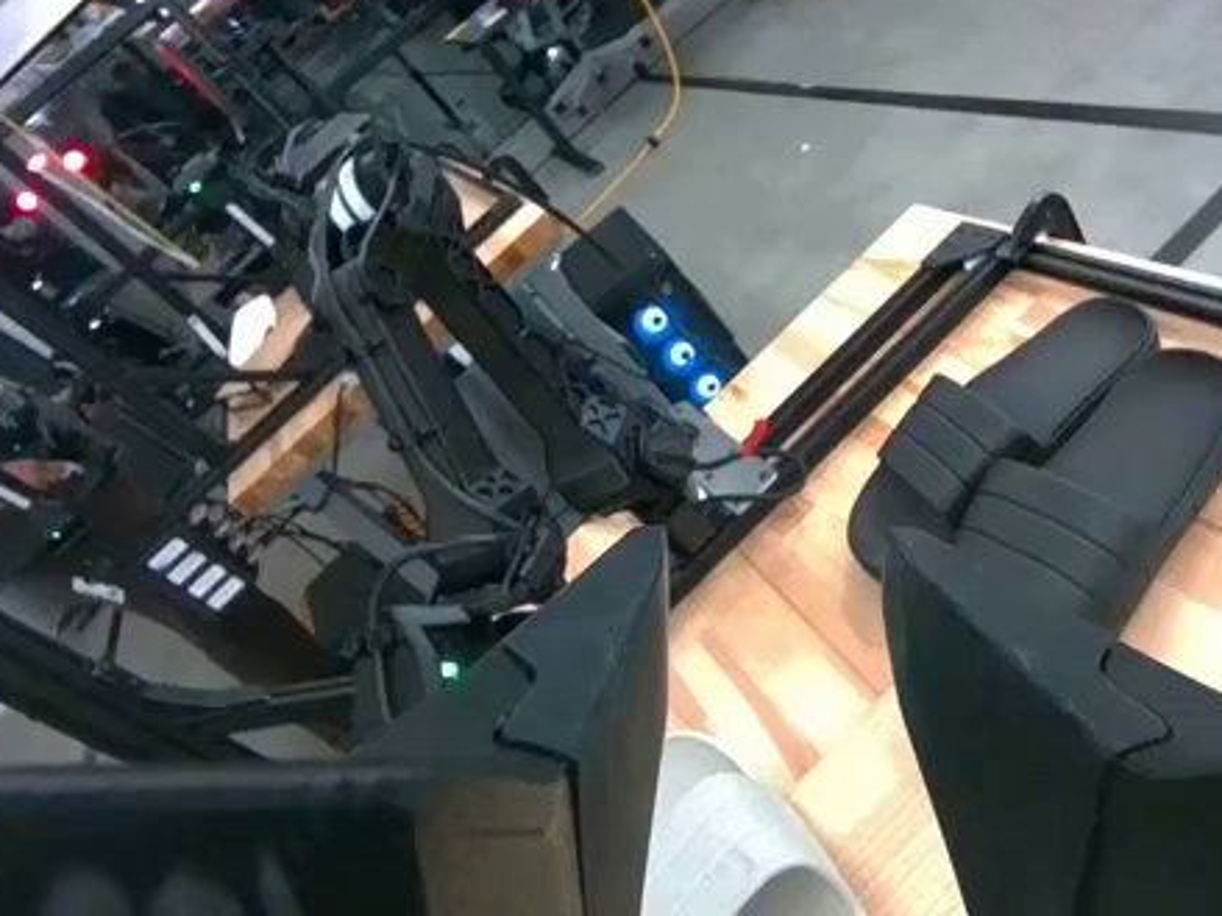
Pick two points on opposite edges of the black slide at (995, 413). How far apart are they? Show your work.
Physical size ≈ 26.2 cm
Edges: (849, 530), (1130, 306)
Size in pixels = √((1130 − 849)² + (530 − 306)²) = 359 px
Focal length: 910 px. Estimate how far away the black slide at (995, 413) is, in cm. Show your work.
Distance = focal length × physical size ÷ size in pixels = 910 × 26.2 ÷ 359 = 66.4 cm
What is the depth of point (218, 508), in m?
1.688
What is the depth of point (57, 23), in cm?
435.2
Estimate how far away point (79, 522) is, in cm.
164.4
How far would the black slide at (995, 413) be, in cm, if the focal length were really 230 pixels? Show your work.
Distance = focal length × physical size ÷ size in pixels = 230 × 26.2 ÷ 359 = 16.8 cm
